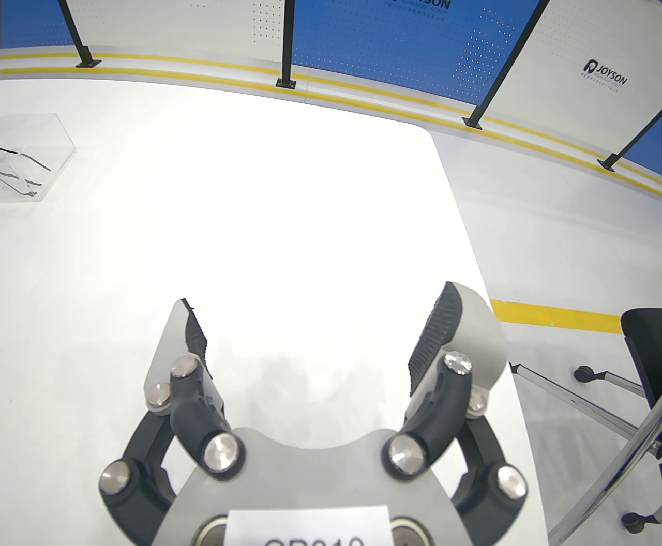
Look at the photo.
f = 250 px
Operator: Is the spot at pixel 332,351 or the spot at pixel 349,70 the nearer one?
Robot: the spot at pixel 332,351
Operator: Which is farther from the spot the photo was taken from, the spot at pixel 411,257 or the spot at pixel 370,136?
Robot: the spot at pixel 370,136
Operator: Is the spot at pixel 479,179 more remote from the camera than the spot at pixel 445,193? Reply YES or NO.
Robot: YES
